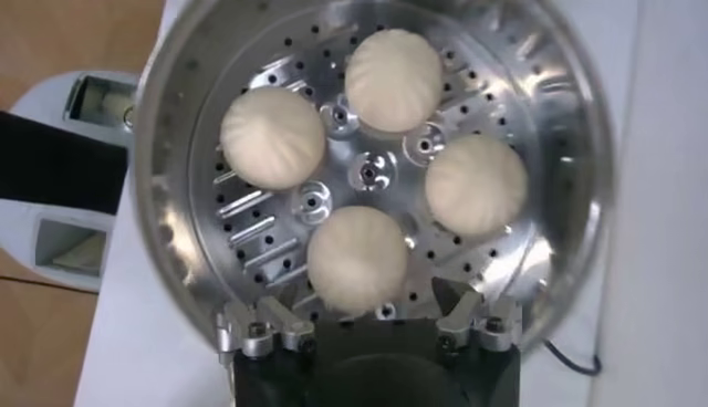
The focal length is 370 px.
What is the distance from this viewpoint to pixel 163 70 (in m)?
0.223

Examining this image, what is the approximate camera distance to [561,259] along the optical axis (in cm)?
23.8

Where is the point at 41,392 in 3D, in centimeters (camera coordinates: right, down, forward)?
(-96.9, 56.0, 111.3)

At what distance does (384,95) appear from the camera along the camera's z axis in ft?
0.851

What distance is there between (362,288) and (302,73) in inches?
6.97

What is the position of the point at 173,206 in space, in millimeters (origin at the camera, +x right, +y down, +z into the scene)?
(-125, -3, 248)

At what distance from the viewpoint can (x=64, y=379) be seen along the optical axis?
43.85 inches

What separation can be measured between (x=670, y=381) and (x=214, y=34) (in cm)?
60.7

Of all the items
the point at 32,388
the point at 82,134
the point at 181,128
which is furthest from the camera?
the point at 32,388

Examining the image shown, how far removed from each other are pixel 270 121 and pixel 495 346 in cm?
18.9

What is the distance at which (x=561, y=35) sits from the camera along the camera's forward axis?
230 millimetres

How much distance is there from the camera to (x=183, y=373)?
420 mm

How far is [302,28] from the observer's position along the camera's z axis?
0.296 m

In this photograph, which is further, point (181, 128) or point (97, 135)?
point (97, 135)

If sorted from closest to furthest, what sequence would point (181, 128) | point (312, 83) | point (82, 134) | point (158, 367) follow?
point (181, 128) < point (312, 83) < point (158, 367) < point (82, 134)

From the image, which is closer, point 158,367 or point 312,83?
point 312,83

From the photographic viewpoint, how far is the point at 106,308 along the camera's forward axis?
421 mm

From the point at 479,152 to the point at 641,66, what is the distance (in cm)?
36.2

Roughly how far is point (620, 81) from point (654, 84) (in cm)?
4.8

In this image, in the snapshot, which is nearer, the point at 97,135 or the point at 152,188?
the point at 152,188

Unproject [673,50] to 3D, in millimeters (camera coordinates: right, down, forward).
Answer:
(404, -203, 460)

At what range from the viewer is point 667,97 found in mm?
457

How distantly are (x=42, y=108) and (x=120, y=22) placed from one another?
426mm
